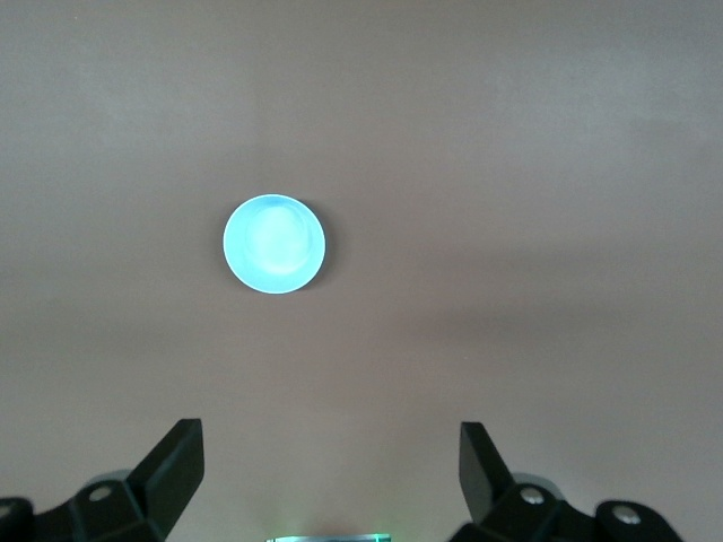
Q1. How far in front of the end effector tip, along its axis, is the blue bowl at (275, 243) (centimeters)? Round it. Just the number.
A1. 40

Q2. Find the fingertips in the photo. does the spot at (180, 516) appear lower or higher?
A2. lower

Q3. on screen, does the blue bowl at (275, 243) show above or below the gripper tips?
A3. above

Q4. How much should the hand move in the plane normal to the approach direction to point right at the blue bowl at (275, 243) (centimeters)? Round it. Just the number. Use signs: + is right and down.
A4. -10, -5

